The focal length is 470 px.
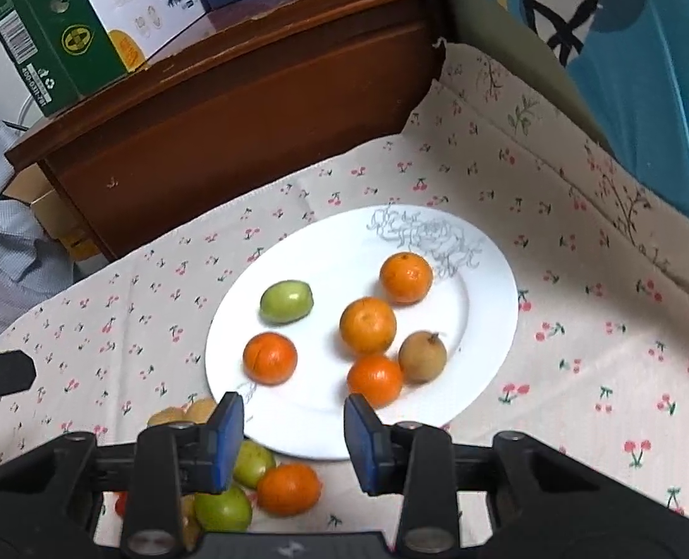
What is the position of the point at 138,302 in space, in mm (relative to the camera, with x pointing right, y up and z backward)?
(-186, -21, -398)

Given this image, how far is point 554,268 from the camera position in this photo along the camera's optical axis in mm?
289

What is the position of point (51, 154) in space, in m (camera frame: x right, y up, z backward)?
(-0.313, 0.140, -0.427)

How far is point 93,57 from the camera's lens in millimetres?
361

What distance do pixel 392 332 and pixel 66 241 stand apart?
60.1cm

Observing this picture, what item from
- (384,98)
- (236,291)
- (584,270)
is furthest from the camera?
(384,98)

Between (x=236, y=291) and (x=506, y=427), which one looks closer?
(x=506, y=427)

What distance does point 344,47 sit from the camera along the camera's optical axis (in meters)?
0.407

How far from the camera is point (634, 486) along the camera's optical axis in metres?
0.176

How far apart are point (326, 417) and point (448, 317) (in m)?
0.095

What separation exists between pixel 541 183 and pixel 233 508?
287 millimetres

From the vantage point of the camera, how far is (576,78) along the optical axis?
0.722ft

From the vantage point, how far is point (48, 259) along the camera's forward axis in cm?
65.4

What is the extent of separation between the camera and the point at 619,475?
0.601 feet

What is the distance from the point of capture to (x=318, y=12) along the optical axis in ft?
1.215

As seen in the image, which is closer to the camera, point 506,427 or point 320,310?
point 506,427

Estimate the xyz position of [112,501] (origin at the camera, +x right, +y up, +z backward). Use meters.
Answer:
(-0.147, -0.144, -0.253)

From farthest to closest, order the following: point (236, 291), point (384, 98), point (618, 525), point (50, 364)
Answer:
point (384, 98)
point (50, 364)
point (236, 291)
point (618, 525)

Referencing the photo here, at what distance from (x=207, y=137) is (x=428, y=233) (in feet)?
0.837

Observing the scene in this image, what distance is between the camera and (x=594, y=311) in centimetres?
25.5

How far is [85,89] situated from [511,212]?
1.311ft

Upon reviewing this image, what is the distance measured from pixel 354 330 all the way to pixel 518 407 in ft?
0.333
